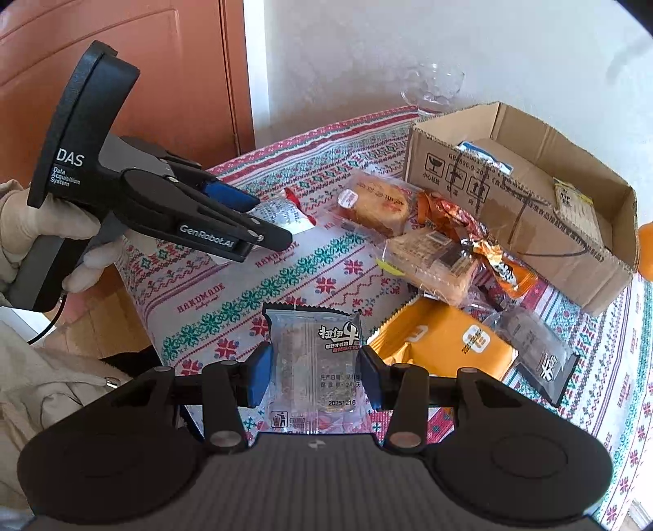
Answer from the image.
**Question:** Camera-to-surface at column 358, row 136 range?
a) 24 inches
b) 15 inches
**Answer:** b

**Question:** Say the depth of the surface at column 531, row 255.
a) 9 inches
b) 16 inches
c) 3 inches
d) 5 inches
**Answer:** a

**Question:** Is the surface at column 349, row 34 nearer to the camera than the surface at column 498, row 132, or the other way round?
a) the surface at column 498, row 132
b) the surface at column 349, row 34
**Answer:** a

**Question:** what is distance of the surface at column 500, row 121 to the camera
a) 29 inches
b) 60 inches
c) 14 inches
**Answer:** c

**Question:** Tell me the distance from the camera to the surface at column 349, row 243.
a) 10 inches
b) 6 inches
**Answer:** a

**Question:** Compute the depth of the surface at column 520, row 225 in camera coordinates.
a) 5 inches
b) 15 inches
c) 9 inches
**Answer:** c

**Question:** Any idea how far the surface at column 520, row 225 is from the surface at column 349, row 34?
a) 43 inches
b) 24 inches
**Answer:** b

